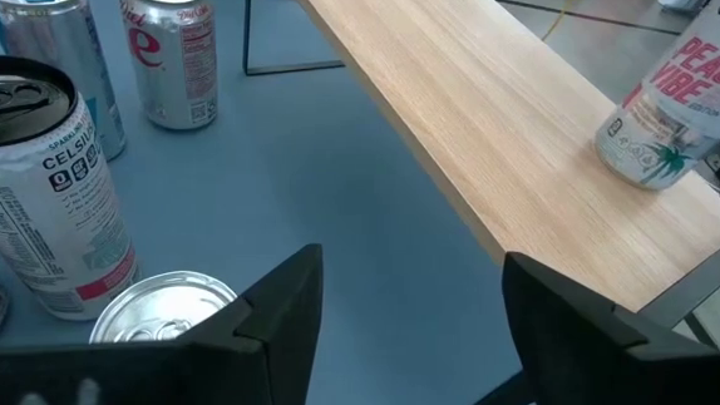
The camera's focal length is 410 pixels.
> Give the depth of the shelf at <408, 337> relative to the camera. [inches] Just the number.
12.0
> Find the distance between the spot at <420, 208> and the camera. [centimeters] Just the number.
39.6
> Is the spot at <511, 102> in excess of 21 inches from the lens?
Nope.
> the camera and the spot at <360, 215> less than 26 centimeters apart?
Nope.
